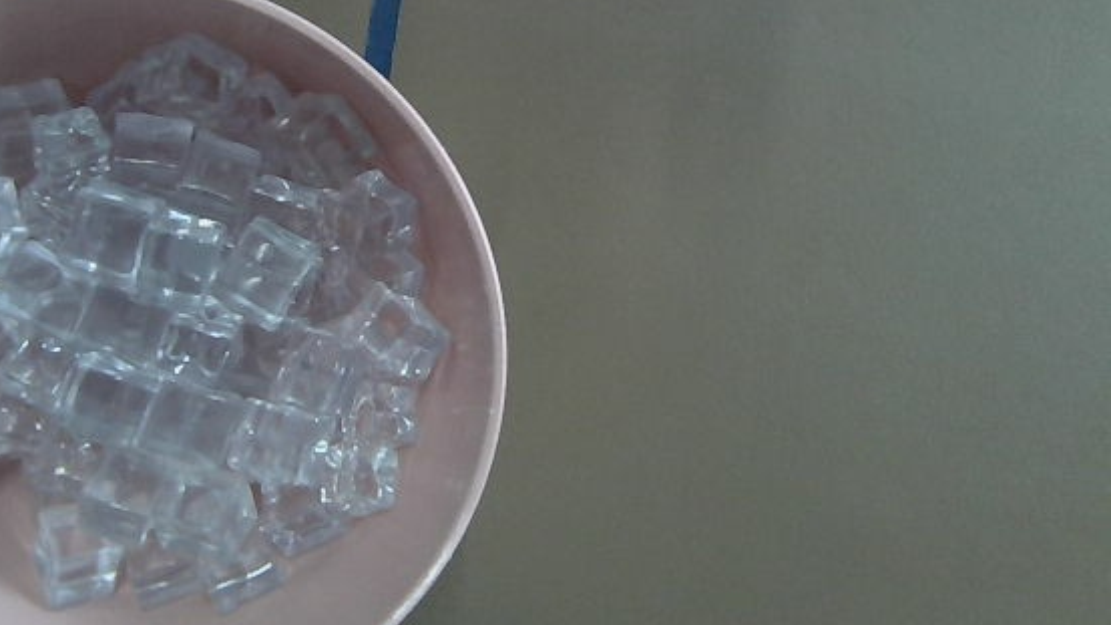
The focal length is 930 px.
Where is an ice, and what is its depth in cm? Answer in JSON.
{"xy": [77, 563], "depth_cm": 28.6}
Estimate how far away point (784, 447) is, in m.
0.35
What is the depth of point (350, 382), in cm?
29.2
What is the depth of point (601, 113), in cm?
33.5
